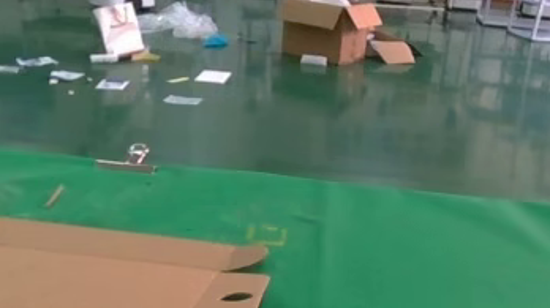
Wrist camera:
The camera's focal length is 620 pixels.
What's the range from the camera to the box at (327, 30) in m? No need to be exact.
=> 4.1 metres
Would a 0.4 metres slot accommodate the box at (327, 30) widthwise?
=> Yes
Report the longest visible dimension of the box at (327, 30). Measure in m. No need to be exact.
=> 0.6 metres
